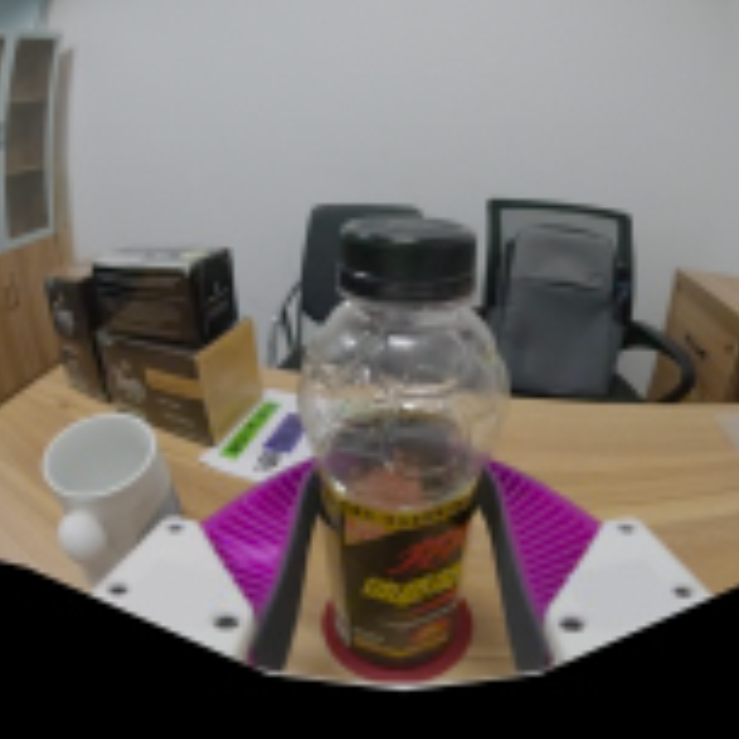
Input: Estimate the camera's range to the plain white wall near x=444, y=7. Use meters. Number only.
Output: 1.048
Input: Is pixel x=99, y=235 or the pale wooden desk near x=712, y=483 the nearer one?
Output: pale wooden desk near x=712, y=483
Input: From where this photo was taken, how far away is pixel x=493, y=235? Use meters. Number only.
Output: 1.071
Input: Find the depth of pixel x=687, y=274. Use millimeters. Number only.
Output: 918
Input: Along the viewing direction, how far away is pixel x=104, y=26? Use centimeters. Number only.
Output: 128.7
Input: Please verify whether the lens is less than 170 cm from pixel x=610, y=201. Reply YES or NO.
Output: YES.
